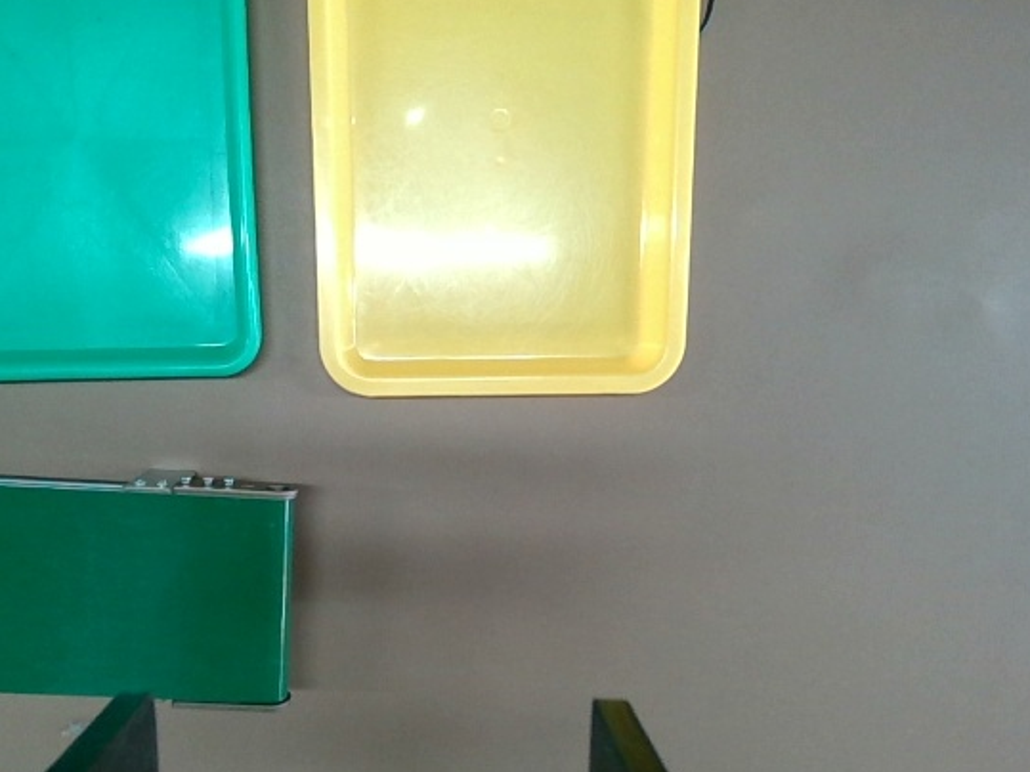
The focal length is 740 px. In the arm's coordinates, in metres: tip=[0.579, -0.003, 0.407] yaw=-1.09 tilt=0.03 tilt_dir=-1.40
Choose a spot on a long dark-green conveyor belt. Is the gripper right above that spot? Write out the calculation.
Long dark-green conveyor belt: at (23, 579)
Spot straight below the gripper: (392, 459)
Gap right in the image ≈ -0.253 m
Gap up in the image ≈ -0.070 m
Image right, in the arm's axes = (cos(yaw), sin(yaw)) = (cos(-1.09), sin(-1.09)) = (0.462, -0.887)
Image up, in the arm's axes = (-sin(yaw), cos(yaw)) = (0.887, 0.462)
Move = gap right × image right + gap up × image up = -0.253 × (0.462, -0.887) + (-0.070) × (0.887, 0.462) = (-0.179, 0.192) m
New position = tip + move = (0.579, -0.003) + (-0.179, 0.192) = (0.400, 0.189) m
Distance to move = √((-0.179)² + 0.192²) = 0.262 m
Lined up (within 0.02 m)? 0.262 ≥ 0.02, so no
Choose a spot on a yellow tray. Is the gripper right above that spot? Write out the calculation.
Yellow tray: at (501, 381)
Spot straight below the gripper: (392, 459)
Gap right in the image ≈ 0.081 m
Gap up in the image ≈ 0.059 m
Image right, in the arm's axes = (cos(yaw), sin(yaw)) = (cos(-1.09), sin(-1.09)) = (0.462, -0.887)
Image up, in the arm's axes = (-sin(yaw), cos(yaw)) = (0.887, 0.462)
Move = gap right × image right + gap up × image up = 0.081 × (0.462, -0.887) + 0.059 × (0.887, 0.462) = (0.090, -0.045) m
New position = tip + move = (0.579, -0.003) + (0.090, -0.045) = (0.669, -0.048) m
Distance to move = √(0.090² + (-0.045)²) = 0.101 m
Lined up (within 0.02 m)? 0.101 ≥ 0.02, so no
